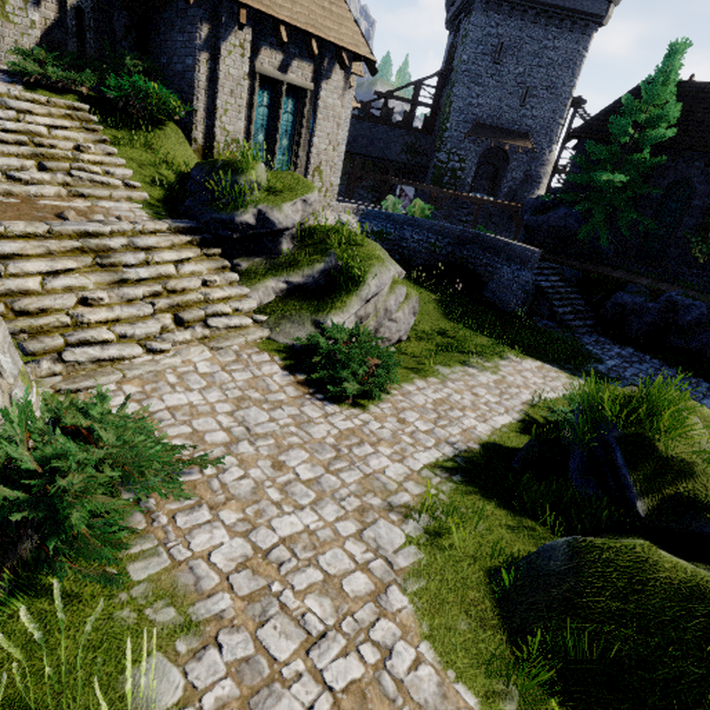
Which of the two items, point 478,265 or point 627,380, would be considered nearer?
point 627,380

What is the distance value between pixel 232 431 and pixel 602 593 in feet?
15.6

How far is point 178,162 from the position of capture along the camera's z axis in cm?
1130

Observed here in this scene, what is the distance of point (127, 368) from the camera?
6.68 meters

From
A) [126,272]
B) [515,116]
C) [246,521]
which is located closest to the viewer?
[246,521]

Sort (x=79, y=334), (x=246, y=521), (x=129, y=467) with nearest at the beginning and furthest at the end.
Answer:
(x=129, y=467), (x=246, y=521), (x=79, y=334)

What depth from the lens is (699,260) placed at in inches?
858

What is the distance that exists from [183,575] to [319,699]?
1597mm

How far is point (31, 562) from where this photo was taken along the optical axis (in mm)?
3620

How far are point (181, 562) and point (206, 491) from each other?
102 cm

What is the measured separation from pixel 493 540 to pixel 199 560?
3.53 metres

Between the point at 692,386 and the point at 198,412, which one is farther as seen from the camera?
the point at 692,386

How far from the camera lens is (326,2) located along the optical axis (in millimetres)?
14178

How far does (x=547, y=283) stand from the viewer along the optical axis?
18448mm

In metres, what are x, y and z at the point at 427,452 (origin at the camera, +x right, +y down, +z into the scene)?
(1.16, 1.57, 7.24)

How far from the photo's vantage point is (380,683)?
3.70m

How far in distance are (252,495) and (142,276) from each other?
15.7ft

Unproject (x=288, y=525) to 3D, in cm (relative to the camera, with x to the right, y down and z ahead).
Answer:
(-76, 192, 501)

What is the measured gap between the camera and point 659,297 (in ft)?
61.1

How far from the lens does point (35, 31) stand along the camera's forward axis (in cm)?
1139

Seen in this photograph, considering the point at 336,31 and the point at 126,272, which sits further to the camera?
the point at 336,31

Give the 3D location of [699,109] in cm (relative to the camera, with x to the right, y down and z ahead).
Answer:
(1649, -1179, 2144)

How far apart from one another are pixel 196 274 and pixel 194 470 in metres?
4.81
